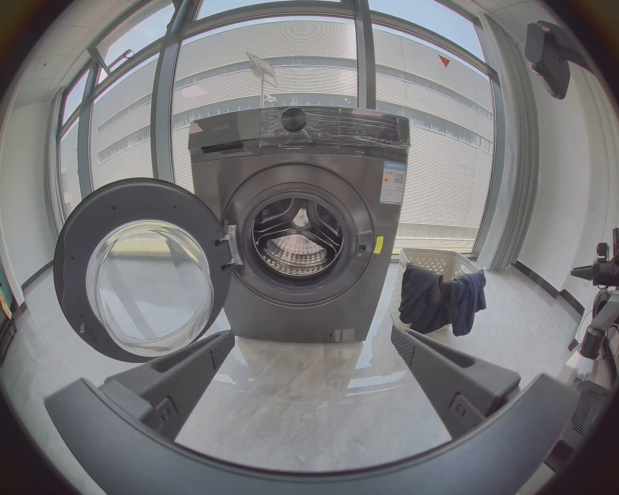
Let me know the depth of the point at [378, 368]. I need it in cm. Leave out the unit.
54.4

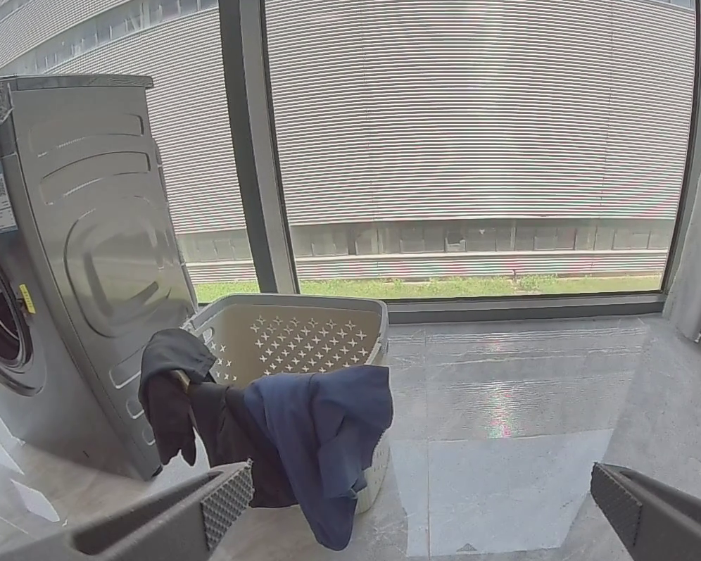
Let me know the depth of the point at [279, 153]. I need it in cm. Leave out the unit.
116.3

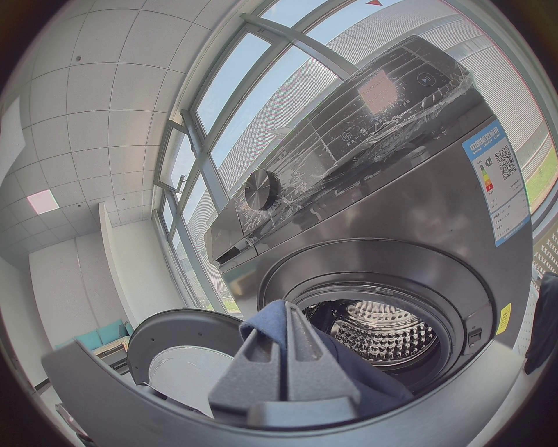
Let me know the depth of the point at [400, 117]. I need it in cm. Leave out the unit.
9.4

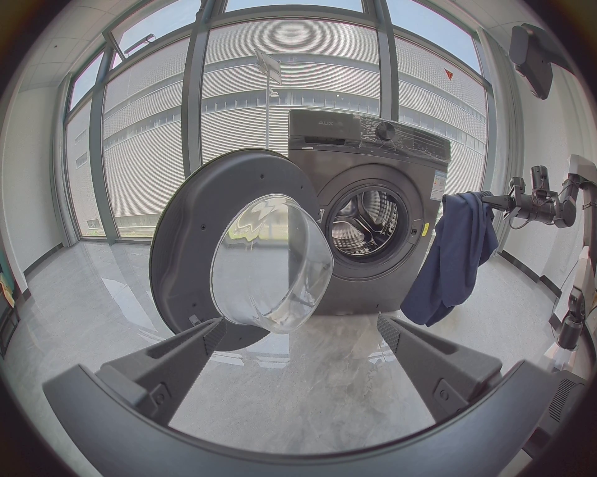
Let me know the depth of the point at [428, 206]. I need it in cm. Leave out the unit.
49.4

